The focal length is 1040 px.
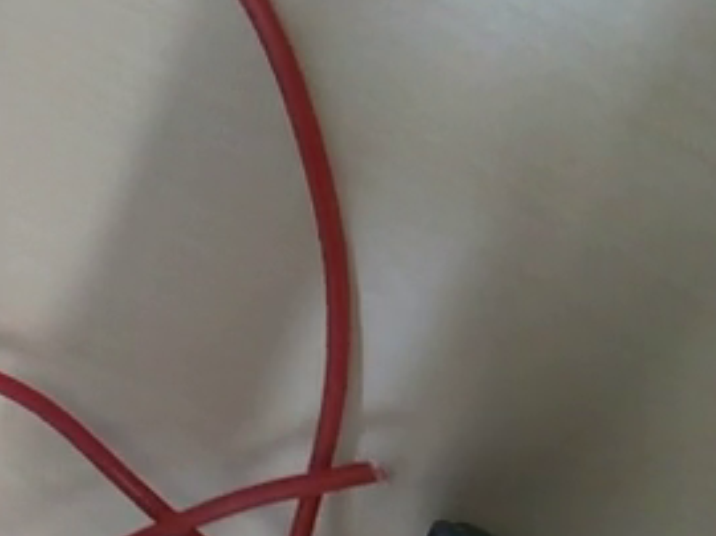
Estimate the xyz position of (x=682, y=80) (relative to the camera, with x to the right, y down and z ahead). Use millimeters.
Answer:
(36, -20, 128)

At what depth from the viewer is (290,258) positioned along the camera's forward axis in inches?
5.76

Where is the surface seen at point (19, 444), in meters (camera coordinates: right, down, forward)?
(-0.057, 0.029, 0.168)

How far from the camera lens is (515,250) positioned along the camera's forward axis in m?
0.138

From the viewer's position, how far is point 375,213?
0.142 metres

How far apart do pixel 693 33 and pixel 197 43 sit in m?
0.060

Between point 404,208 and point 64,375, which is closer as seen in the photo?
point 404,208

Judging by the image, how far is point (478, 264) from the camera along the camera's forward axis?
5.50 inches

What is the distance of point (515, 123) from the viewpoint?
5.28 inches

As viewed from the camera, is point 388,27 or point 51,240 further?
point 51,240

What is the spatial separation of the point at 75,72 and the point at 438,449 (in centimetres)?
7.4

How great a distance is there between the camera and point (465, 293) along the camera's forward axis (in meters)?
0.141

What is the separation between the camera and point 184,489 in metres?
0.161

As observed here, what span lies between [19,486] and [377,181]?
0.083 m

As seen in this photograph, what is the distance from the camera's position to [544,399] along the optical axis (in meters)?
0.142

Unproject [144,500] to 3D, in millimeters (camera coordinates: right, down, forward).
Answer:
(-34, 37, 160)

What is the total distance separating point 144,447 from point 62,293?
28mm

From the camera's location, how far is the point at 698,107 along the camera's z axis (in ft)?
0.423

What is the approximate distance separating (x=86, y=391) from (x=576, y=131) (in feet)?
0.269
